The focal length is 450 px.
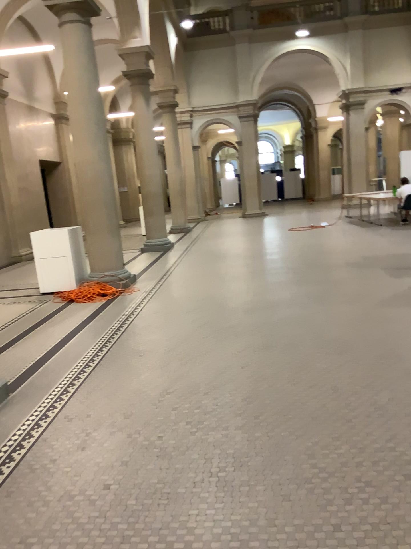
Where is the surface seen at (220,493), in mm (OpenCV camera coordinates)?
(77, 1087, 2201)

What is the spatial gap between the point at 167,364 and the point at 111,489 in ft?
5.13

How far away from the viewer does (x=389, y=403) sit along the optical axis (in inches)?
114

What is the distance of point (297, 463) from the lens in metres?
2.37

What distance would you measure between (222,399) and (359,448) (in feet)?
3.27

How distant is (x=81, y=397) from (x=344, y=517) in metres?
2.06

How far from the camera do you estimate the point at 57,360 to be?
414 cm

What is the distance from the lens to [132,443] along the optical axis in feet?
8.82

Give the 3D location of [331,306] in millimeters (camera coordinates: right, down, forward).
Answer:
(1399, 419, 4996)

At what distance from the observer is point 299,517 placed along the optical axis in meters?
2.00

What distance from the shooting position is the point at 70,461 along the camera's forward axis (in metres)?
2.57

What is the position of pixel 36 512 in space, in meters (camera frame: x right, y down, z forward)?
(-0.81, 1.17, 2.19)

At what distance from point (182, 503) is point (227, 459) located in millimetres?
395

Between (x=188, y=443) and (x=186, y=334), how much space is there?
6.35 feet

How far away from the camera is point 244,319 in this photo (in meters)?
4.85

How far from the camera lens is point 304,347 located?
3.94 meters

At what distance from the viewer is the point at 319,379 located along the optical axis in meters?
3.31
